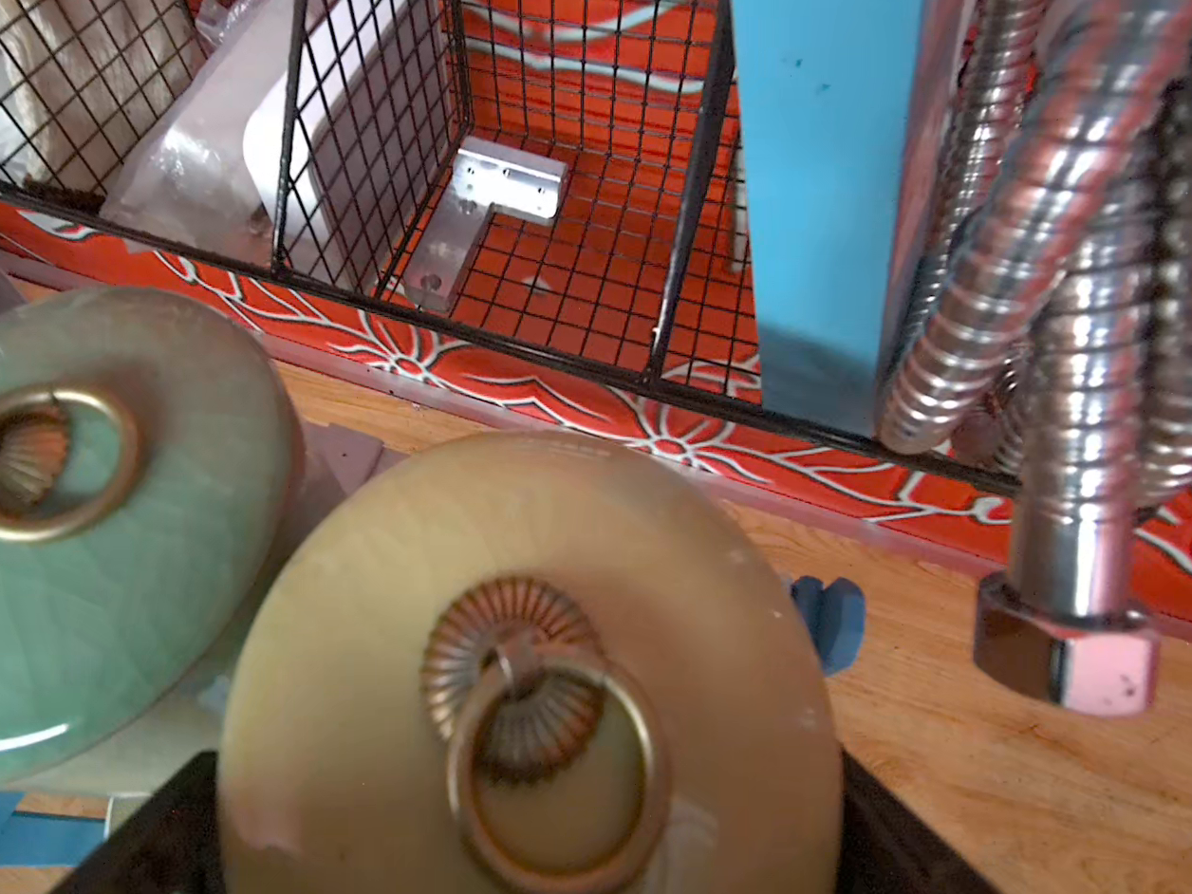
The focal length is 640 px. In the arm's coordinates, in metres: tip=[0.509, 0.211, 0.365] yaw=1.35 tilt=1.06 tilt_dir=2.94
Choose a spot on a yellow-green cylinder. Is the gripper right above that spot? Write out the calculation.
Yellow-green cylinder: at (374, 654)
Spot straight below the gripper: (521, 783)
Gap right in the picture ≈ -0.016 m
Gap up in the picture ≈ 0.009 m
Picture right, in the arm's axes = (cos(yaw), sin(yaw)) = (cos(1.35), sin(1.35)) = (0.219, 0.976)
Picture up, in the arm's axes = (-sin(yaw), cos(yaw)) = (-0.976, 0.219)
Move = gap right * picture right + gap up * picture up = -0.016 * (0.219, 0.976) + 0.009 * (-0.976, 0.219) = (-0.012, -0.014) m
Goal = tip + move = (0.509, 0.211) + (-0.012, -0.014) = (0.497, 0.197) m
Length of the move = sqrt((-0.012)^2 + (-0.014)^2) = 0.018 m
Lined up (within 0.02 m)? 0.018 < 0.02, so yes
